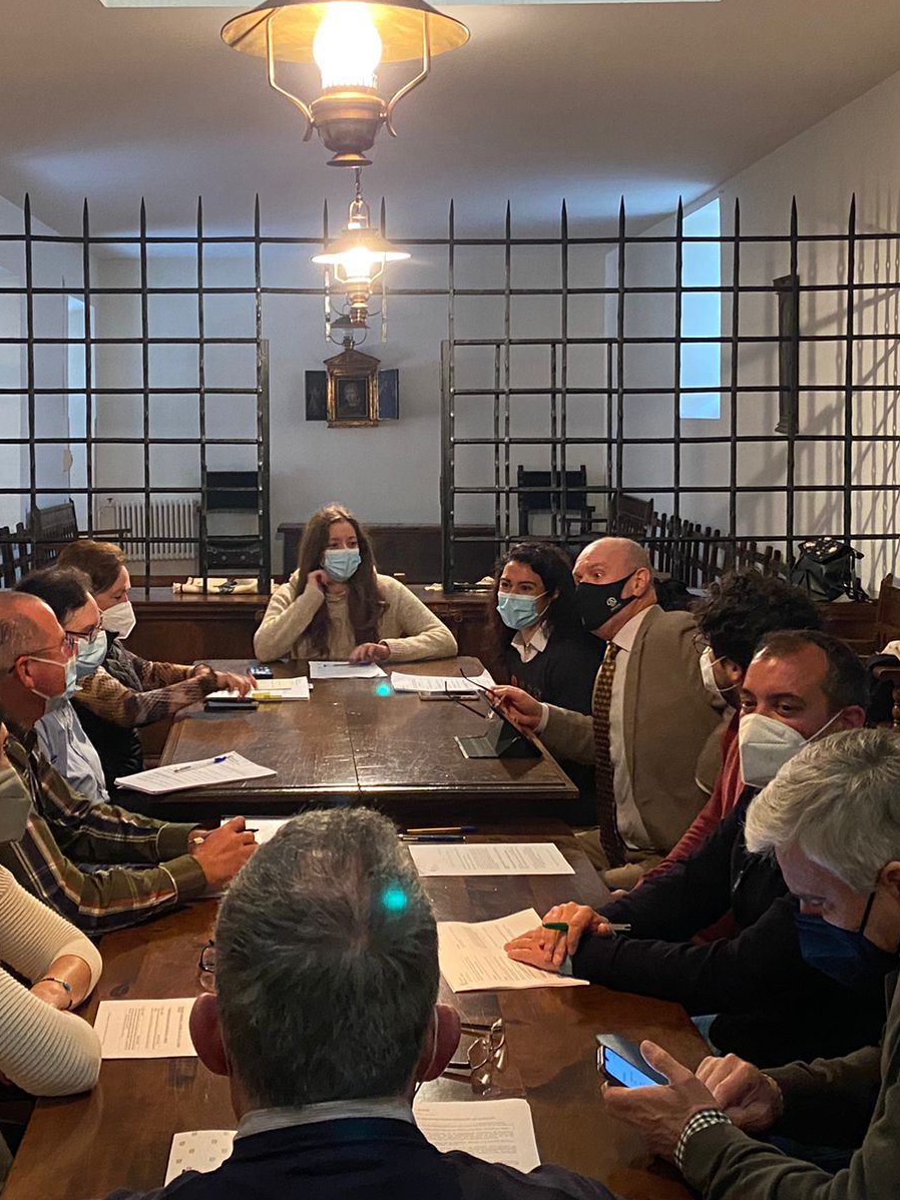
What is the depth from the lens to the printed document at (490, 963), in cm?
223.2
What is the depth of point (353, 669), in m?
4.85
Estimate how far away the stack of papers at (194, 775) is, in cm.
338.1
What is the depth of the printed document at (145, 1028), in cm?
200.0
